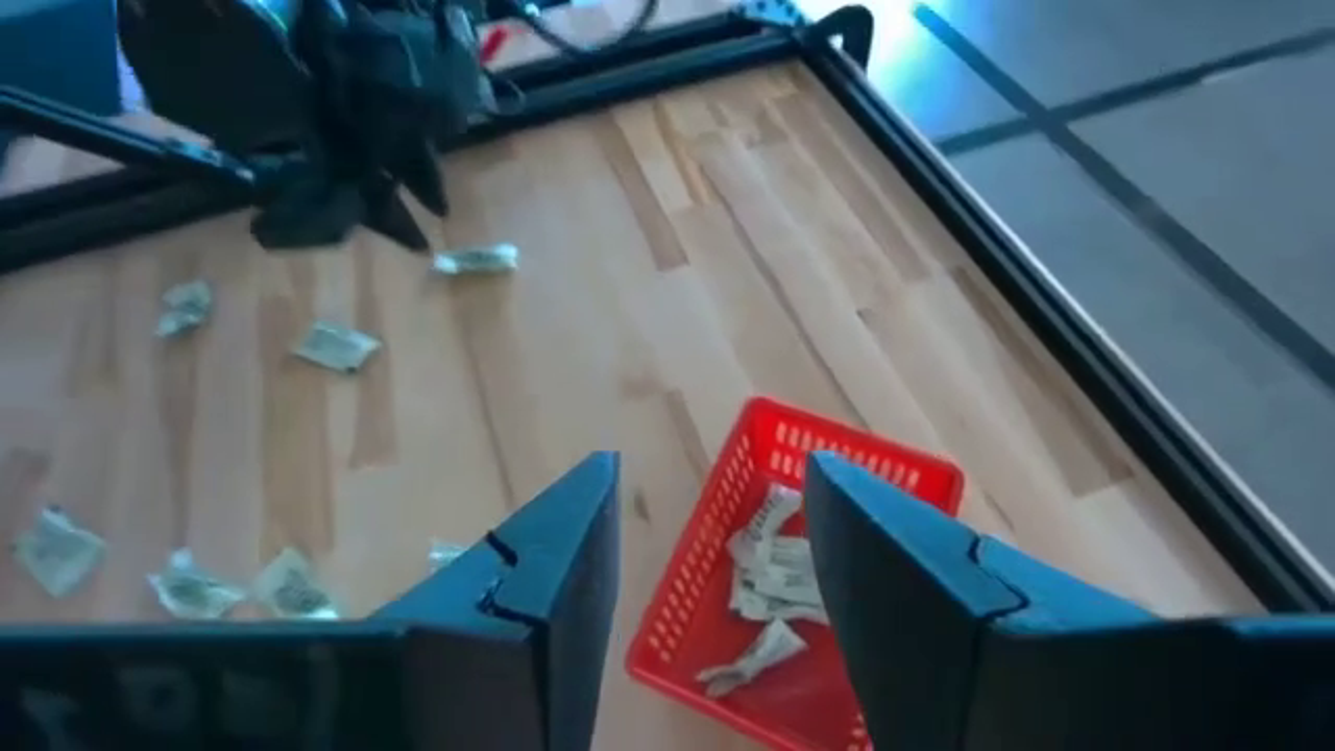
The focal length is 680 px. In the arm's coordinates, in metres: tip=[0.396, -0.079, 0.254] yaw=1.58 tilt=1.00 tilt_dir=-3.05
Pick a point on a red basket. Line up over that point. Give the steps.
Red basket: at (795, 708)
Going straight down, the gripper lands at: (749, 716)
Gap right in the image ≈ 0.022 m
Gap up in the image ≈ 0.012 m
Image right, in the arm's axes = (cos(yaw), sin(yaw)) = (cos(1.58), sin(1.58)) = (-0.009, 1.000)
Image up, in the arm's axes = (-sin(yaw), cos(yaw)) = (-1.000, -0.009)
Move = gap right × image right + gap up × image up = 0.022 × (-0.009, 1.000) + 0.012 × (-1.000, -0.009) = (-0.012, 0.022) m
Target = tip + move = (0.396, -0.079) + (-0.012, 0.022) = (0.384, -0.057) m
Length of the move = √((-0.012)² + 0.022²) = 0.025 m
Lined up before the move (within 0.02 m)? 0.025 ≥ 0.02, so no
